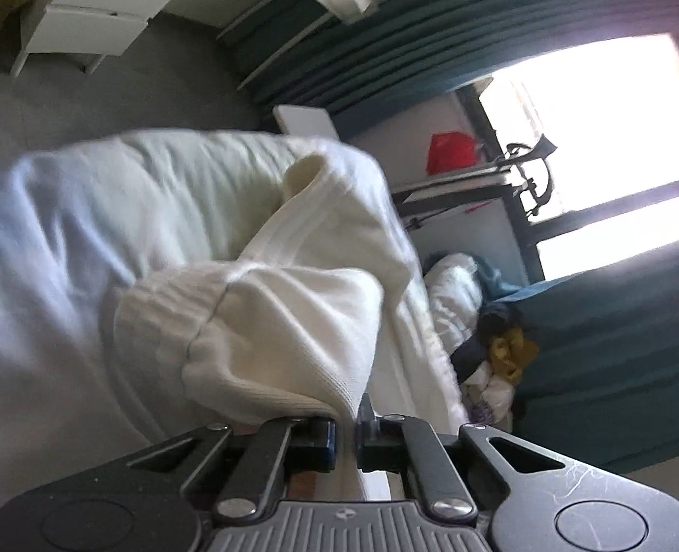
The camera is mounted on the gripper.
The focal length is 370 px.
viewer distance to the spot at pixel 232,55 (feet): 5.4
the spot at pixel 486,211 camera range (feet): 5.3
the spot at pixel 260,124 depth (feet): 5.6
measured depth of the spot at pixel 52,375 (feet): 0.4
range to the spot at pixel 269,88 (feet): 5.4
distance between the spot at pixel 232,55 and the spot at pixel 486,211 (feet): 5.0
